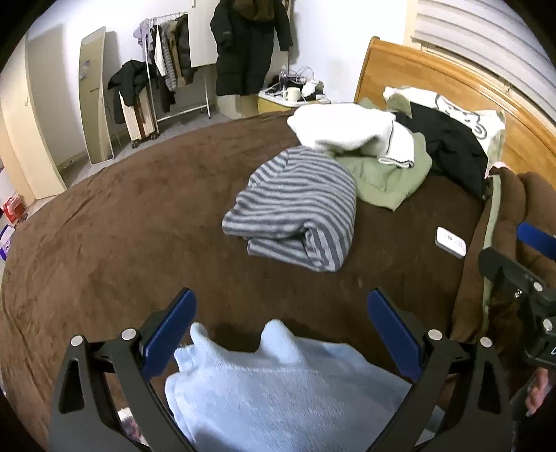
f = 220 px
Relative to the headboard @ column 389, row 65, how far left/right, up/down and forward/back is the striped grey sweater @ column 294, row 211, using the camera's directions?
(A) 56.2 centimetres left, then 87.3 centimetres up, then 46.6 centimetres back
(B) 56.2 centimetres right, then 87.3 centimetres up, then 46.6 centimetres back
(C) 56.2 centimetres right, then 87.3 centimetres down, then 46.6 centimetres back
(D) 56.2 centimetres left, then 87.3 centimetres down, then 46.6 centimetres back
(D)
Is the striped grey sweater @ column 294, row 211 more than 10 centimetres wide?
(A) Yes
(B) No
(A)
